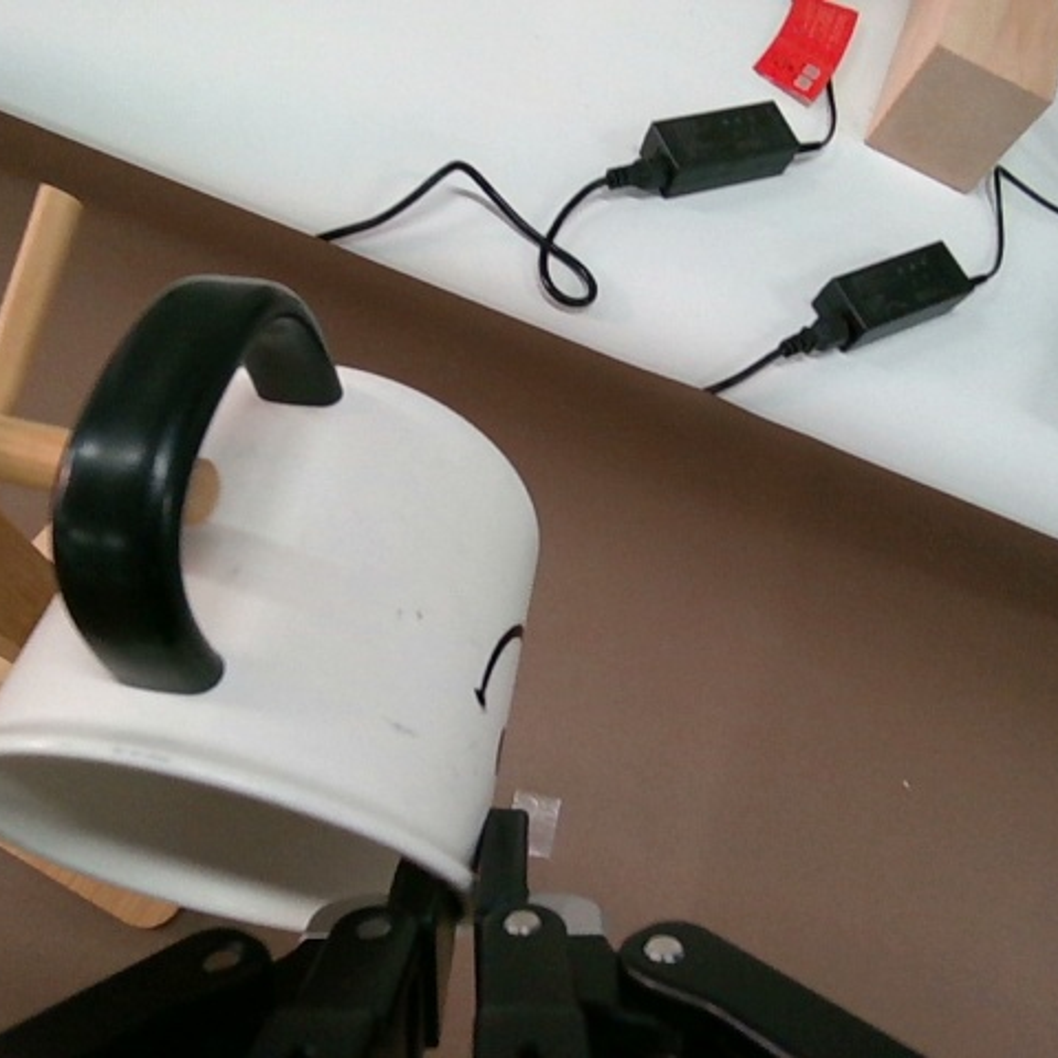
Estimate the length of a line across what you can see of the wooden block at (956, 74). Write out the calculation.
Actual span ≈ 12.7 cm
Endpoints: (895, 53), (1049, 107)
Apparent span = √((1049 - 895)² + (107 - 53)²) = 163 px
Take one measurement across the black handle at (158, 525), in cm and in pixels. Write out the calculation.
Actual span ≈ 5.6 cm
Endpoints: (101, 660), (263, 281)
Apparent span = √((263 - 101)² + (660 - 281)²) = 412 px
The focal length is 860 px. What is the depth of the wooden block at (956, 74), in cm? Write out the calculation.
Distance = focal length · actual span / apparent span = 860 · 12.7 / 163 = 67.0 cm
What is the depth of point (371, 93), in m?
0.584
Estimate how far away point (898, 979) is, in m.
0.444
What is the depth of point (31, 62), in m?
0.540
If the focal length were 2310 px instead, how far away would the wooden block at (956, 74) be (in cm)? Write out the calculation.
Distance = focal length · actual span / apparent span = 2310 · 12.7 / 163 = 180.0 cm
